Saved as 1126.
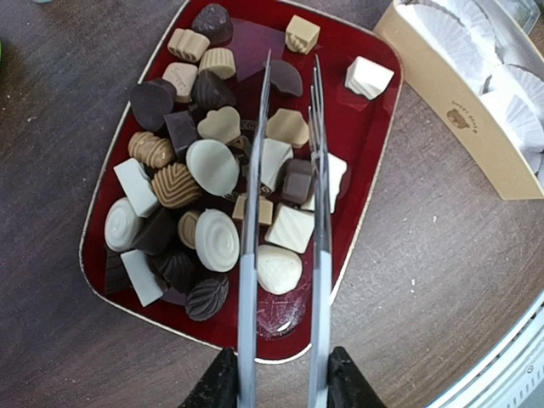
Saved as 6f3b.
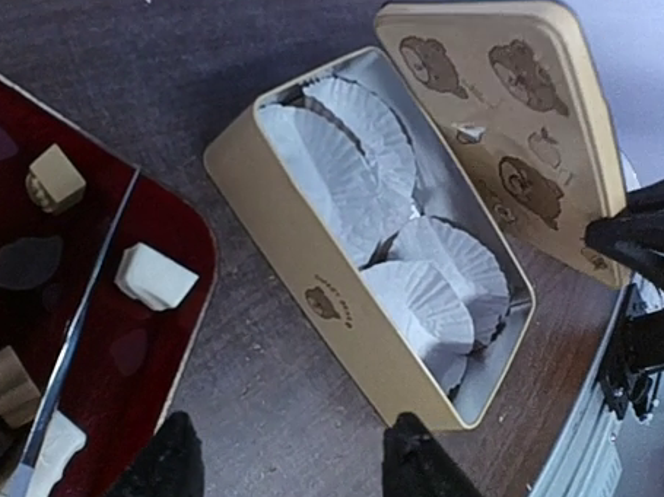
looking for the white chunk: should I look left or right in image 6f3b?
Left
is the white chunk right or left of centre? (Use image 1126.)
Right
